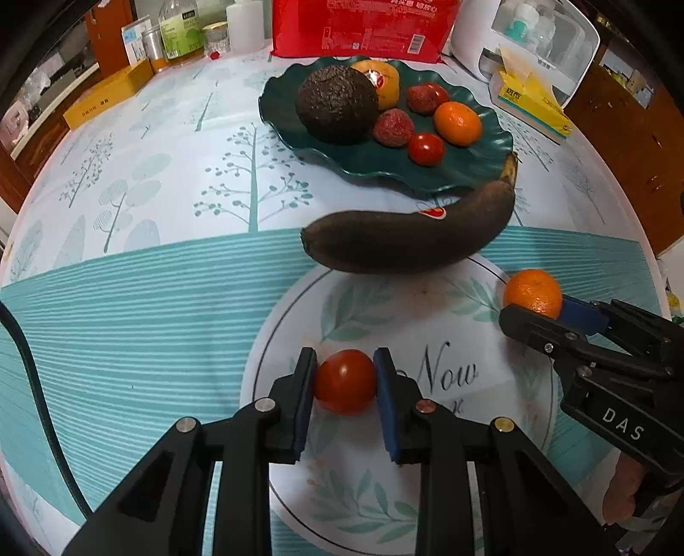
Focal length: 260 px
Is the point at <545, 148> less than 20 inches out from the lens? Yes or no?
yes
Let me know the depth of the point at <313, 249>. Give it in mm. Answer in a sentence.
The camera sees the point at <313, 249> at a depth of 115 millimetres.
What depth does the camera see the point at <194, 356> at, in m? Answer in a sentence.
In camera coordinates, the point at <194, 356> has a depth of 0.123 metres.
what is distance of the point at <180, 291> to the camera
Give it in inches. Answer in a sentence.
Seen from the camera, the point at <180, 291> lies at a depth of 5.3 inches.
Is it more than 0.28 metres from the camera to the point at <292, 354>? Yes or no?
no
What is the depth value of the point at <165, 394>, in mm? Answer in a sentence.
The point at <165, 394> is at a depth of 113 millimetres.
